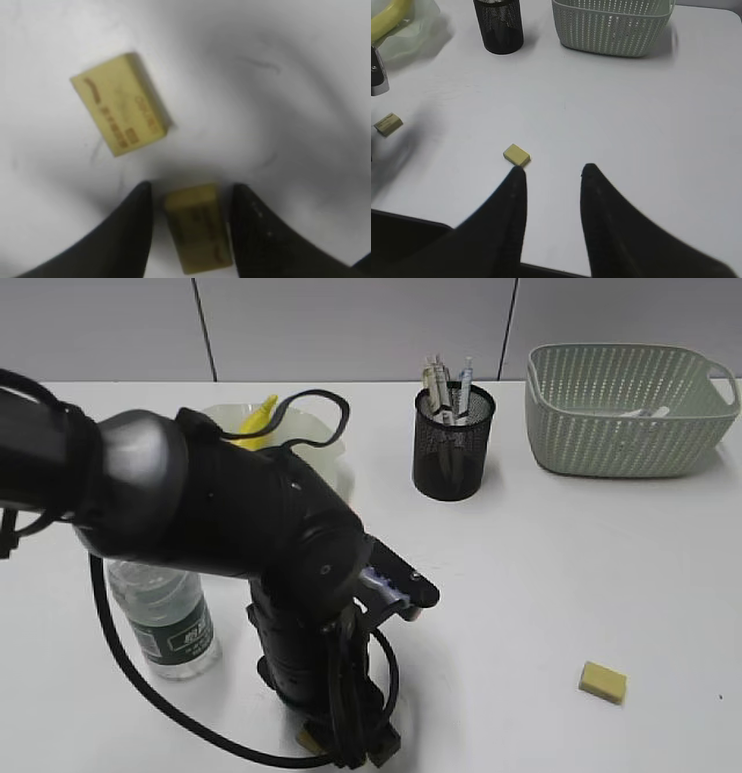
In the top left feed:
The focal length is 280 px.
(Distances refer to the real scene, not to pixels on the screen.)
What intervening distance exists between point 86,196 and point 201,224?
0.050 m

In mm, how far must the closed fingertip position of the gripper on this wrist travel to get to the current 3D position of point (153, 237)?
23

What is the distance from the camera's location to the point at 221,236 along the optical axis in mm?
115

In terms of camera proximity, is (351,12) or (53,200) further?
(53,200)

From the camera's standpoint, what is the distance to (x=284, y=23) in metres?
0.099

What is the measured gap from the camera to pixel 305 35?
3.92 inches

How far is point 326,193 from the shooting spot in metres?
0.119

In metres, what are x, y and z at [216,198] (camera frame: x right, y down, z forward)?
(0.012, 0.027, 0.111)

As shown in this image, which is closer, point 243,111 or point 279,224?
point 279,224

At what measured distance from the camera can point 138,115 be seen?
0.098m

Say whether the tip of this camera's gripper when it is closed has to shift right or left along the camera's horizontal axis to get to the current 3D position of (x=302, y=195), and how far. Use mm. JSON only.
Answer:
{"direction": "right", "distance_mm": 46}

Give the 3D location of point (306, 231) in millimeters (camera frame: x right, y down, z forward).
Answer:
(52, 45, 125)

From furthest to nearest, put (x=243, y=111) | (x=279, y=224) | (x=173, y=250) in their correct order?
(x=173, y=250)
(x=243, y=111)
(x=279, y=224)

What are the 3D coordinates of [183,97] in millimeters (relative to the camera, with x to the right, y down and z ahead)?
(-1, -12, 107)

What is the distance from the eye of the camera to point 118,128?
0.326 feet

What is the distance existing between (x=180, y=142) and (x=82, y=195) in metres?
0.048

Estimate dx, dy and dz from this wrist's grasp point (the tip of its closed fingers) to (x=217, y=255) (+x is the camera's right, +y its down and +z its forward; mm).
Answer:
(10, 17, -2)

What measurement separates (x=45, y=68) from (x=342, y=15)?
10.6 centimetres

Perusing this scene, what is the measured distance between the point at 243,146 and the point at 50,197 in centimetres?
8.4

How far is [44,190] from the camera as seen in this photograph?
121 millimetres

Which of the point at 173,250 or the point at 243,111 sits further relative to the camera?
the point at 173,250

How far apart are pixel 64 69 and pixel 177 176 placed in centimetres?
6.0

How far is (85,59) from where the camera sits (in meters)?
0.104

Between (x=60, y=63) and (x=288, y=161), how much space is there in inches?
3.72

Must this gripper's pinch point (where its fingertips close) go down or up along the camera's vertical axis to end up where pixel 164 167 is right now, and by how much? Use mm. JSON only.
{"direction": "up", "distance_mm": 19}

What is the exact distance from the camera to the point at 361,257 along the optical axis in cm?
12.8

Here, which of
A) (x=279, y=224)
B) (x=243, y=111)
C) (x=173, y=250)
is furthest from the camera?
(x=173, y=250)
